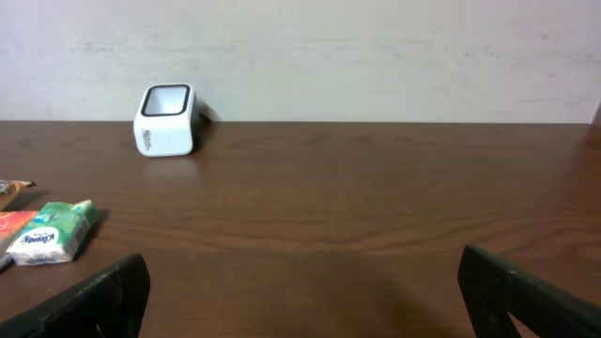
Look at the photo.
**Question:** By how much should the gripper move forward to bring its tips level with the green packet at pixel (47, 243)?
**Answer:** 6.5 in

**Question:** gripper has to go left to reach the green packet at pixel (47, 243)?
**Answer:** yes

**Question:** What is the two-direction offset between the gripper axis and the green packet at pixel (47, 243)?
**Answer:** 9.8 in to the left, then 4.7 in down

